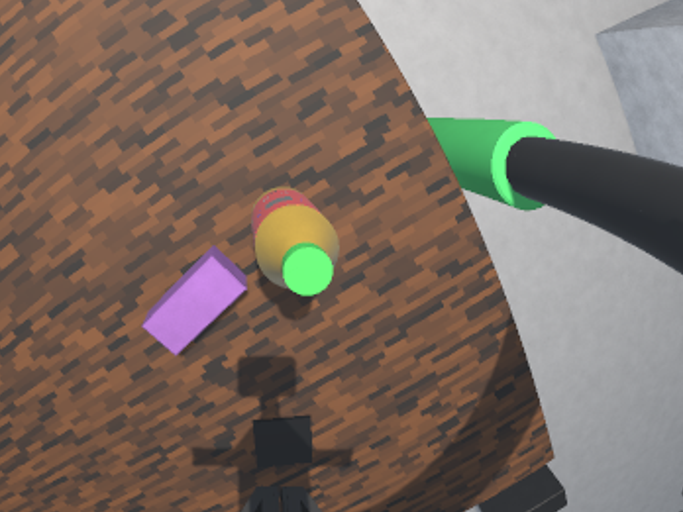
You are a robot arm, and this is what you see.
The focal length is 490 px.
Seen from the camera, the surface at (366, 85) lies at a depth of 43.7 centimeters.
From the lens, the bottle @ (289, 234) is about 31.3 centimeters away.
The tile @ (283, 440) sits 51.3 centimeters from the camera.
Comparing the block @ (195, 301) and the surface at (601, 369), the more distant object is the surface at (601, 369).
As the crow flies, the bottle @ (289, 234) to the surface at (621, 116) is 156.5 centimeters.
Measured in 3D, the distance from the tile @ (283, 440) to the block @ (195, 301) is 20.5 centimeters.
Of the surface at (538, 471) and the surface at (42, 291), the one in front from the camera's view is the surface at (42, 291).
